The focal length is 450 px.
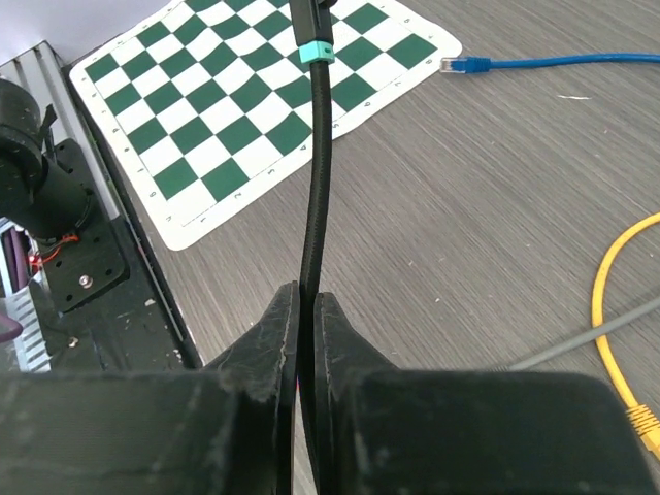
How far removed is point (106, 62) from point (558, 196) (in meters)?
0.52

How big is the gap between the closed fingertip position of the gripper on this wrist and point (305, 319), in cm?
3.0

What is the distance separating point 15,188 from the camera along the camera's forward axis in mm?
325

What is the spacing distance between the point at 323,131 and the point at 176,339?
26.4cm

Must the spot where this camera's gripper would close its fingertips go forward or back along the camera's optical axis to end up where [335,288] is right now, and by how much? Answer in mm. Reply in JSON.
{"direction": "forward", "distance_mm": 194}

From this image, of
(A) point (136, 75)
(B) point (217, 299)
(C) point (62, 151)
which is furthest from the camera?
(A) point (136, 75)

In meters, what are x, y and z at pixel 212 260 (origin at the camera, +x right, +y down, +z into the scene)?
(-0.100, 0.011, 0.376)

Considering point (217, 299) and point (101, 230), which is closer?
point (217, 299)

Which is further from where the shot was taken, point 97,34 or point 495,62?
point 97,34

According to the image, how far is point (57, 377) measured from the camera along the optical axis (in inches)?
1.33

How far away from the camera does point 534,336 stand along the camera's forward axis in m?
0.30

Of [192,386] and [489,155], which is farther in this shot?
[489,155]

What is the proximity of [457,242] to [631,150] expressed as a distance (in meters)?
0.15

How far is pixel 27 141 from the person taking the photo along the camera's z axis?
0.32m

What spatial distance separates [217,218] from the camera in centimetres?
39.3

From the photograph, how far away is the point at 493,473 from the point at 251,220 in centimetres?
36.8

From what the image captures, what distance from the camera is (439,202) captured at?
14.12 inches

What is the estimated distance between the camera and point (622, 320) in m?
0.29

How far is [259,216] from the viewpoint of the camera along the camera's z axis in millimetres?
387

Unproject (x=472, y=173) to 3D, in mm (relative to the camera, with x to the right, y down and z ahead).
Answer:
(115, -60, 364)

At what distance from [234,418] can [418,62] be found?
0.45 meters

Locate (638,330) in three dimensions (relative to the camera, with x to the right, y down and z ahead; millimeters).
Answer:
(199, 53, 290)

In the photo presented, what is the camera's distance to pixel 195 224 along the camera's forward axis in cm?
39.5

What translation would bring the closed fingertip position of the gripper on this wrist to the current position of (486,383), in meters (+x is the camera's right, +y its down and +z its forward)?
(0.019, -0.007, -0.115)

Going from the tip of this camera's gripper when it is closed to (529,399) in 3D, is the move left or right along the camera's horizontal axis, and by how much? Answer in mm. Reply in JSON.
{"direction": "right", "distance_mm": 22}

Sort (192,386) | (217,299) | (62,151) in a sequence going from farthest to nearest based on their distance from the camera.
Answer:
(62,151), (217,299), (192,386)

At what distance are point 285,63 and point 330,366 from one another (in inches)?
17.37
